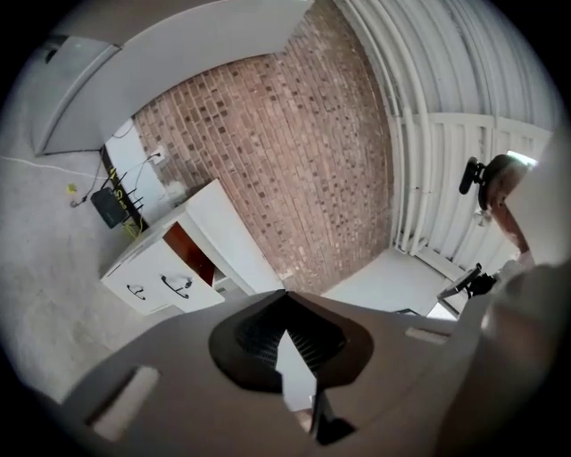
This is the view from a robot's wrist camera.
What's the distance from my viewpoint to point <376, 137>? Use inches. Point <376, 137> sits about 43.7 inches away.
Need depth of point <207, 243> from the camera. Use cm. About 44.0 centimetres from the camera.
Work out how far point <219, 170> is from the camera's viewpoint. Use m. Somewhere near 0.854 metres.
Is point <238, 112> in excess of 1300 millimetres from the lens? No.
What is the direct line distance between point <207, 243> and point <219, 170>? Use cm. About 64.4 centimetres apart.
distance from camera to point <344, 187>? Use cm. It's roughly 123.3 centimetres from the lens.
